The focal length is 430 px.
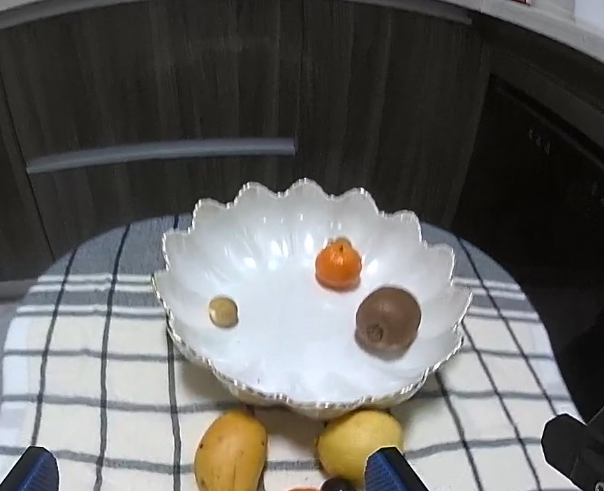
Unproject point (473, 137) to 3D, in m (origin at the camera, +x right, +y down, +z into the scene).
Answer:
(0.391, -0.253, 0.900)

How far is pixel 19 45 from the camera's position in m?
0.63

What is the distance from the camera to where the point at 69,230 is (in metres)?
0.91

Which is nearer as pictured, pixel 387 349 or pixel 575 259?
pixel 387 349

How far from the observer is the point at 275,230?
47.3cm

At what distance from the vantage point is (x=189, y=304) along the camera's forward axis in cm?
37.2

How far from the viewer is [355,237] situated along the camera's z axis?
0.48 metres

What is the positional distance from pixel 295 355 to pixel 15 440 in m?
0.26

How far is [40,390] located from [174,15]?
67.1cm

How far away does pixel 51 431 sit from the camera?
0.28 metres

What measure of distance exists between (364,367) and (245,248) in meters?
0.18

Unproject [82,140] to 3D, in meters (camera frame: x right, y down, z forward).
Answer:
(-0.437, -0.238, 0.791)

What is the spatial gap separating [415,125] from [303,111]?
0.819 feet

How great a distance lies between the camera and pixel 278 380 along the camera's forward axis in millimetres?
344

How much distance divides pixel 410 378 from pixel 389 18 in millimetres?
703

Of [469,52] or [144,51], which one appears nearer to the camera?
[144,51]

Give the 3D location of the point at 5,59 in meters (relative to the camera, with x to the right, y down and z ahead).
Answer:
(-0.538, -0.403, 0.640)

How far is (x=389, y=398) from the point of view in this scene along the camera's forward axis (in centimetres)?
28.3

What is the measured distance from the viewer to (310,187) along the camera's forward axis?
1.586 ft

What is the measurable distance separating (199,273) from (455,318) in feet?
0.80

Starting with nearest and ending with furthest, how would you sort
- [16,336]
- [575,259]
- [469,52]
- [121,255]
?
[16,336] → [121,255] → [575,259] → [469,52]

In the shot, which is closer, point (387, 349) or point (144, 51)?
point (387, 349)

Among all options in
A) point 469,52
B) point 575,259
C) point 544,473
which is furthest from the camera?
point 469,52
